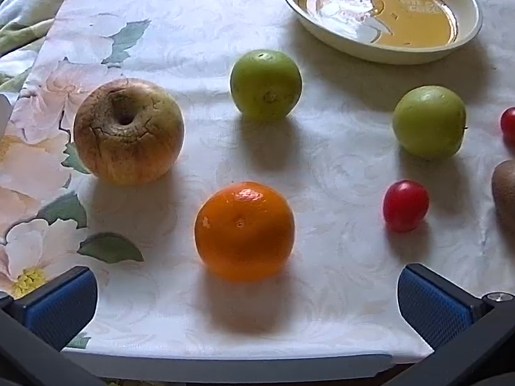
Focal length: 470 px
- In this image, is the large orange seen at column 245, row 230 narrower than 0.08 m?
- yes
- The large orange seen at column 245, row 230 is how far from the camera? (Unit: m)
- Approximately 0.244 m.
